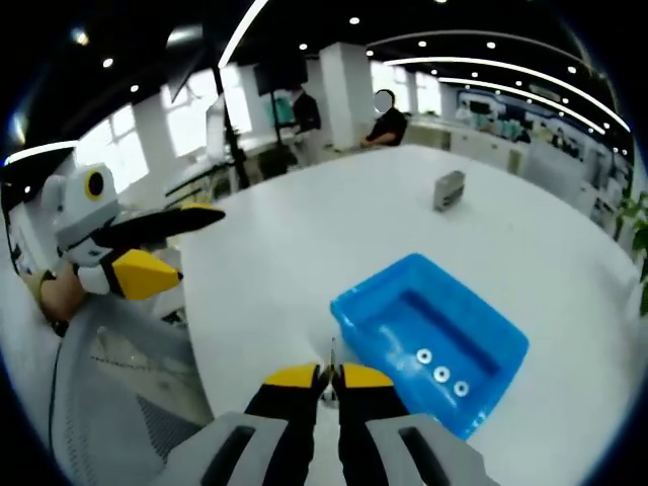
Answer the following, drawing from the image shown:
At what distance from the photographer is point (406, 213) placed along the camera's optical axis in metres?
0.412

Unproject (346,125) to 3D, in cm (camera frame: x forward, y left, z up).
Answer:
(342.5, -37.7, 251.2)

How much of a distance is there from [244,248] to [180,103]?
13.544ft

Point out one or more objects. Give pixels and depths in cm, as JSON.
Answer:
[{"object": "shallow blue container", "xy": [476, 334], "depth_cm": 17.5}]

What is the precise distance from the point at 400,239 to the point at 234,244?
31.2 centimetres

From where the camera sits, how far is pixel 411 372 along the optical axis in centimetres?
17.7

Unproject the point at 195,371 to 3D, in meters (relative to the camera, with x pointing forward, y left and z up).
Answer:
(0.217, 0.172, -0.147)

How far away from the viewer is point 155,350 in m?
0.182

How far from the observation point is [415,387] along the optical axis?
0.164m

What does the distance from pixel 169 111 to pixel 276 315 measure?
169.65 inches

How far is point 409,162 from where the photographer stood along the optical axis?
27.86 inches

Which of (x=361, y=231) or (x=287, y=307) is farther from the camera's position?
(x=361, y=231)

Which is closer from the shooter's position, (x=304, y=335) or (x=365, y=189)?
(x=304, y=335)

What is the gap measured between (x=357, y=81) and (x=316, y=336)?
14.114ft

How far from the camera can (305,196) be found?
53.4 centimetres

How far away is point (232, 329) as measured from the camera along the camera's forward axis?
24.5 centimetres

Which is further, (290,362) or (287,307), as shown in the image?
(287,307)

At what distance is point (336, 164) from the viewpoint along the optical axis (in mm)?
756
